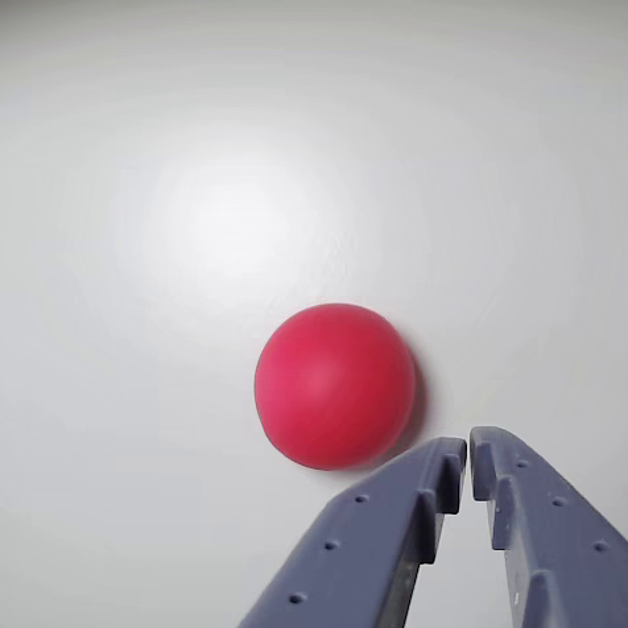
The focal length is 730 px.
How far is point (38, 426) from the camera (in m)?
0.290
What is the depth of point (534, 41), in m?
0.314
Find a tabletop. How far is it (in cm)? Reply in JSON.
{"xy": [582, 198], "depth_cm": 30.5}
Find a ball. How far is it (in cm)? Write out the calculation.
Location: (337, 387)
Opposite edges: (337, 304), (337, 470)
Span in the image = 470 - 304 = 166 px
Real span: about 5.8 cm
Distance from the camera = focal length * real span / span in the image = 730 * 5.8 / 166 = 25.5 cm
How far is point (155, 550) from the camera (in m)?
0.285
